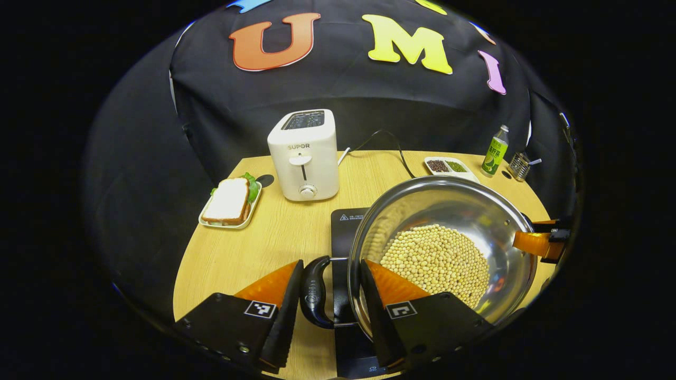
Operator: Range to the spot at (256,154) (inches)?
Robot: 20.8
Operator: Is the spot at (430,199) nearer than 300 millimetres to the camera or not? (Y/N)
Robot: Y
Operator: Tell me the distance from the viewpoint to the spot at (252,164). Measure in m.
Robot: 0.438
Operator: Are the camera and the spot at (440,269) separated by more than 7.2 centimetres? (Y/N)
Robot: Y
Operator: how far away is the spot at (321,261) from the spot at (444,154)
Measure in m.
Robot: 0.542
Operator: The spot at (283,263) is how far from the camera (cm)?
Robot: 22.2
